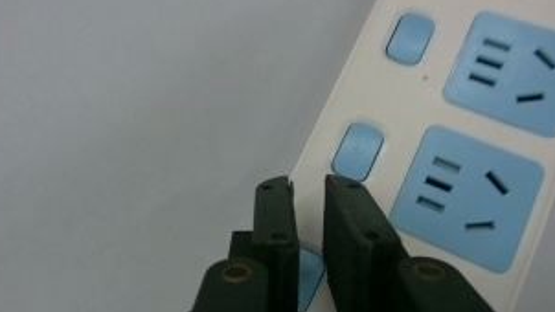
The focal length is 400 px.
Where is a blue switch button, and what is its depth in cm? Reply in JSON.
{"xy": [357, 149], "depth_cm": 12.3}
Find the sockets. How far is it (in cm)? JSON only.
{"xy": [467, 199], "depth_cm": 11.4}
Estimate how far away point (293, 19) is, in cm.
17.3
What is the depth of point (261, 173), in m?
0.158
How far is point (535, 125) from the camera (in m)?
0.116
